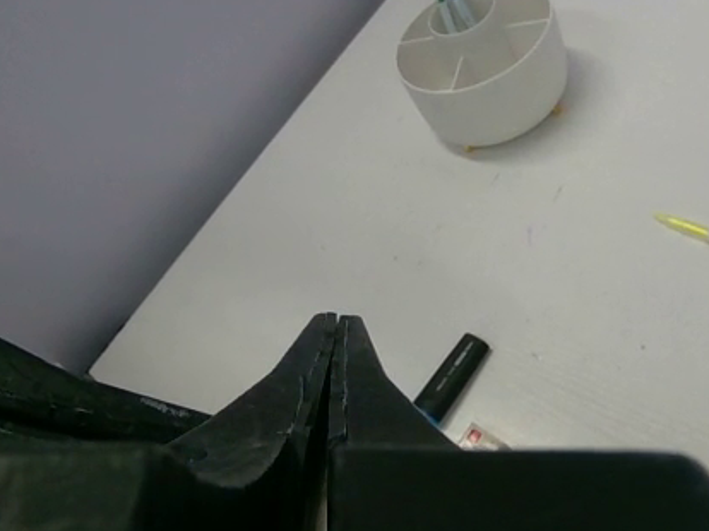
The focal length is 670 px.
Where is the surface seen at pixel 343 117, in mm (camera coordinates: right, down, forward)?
(-13, -172, 777)

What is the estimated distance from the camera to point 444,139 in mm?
680

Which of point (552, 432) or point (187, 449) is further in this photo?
point (552, 432)

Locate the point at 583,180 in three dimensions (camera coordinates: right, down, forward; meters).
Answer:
(0.198, -0.073, 0.576)

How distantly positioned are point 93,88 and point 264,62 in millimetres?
221

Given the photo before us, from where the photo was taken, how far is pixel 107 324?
795 millimetres

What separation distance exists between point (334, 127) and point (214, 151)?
0.157m

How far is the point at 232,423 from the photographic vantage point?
0.285 ft

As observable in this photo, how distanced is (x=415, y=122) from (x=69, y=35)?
36.1 cm

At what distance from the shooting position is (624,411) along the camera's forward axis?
0.461 m

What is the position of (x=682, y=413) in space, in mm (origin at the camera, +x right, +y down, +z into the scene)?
(217, 98, 443)

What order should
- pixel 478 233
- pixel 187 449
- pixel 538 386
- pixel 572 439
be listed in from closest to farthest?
pixel 187 449 → pixel 572 439 → pixel 538 386 → pixel 478 233

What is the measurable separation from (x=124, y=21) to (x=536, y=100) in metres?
0.431

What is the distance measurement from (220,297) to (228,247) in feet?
0.211

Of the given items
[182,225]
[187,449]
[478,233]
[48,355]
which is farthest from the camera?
[182,225]

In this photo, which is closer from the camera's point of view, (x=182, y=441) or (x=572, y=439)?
(x=182, y=441)

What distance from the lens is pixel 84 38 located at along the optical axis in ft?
2.210

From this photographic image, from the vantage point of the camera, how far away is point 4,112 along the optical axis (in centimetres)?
64.4

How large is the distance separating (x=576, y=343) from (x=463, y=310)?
0.099m

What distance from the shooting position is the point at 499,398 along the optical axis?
50.9 cm

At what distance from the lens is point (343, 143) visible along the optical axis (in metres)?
0.753

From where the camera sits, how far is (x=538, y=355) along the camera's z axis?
512 mm

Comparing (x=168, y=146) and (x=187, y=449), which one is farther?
(x=168, y=146)
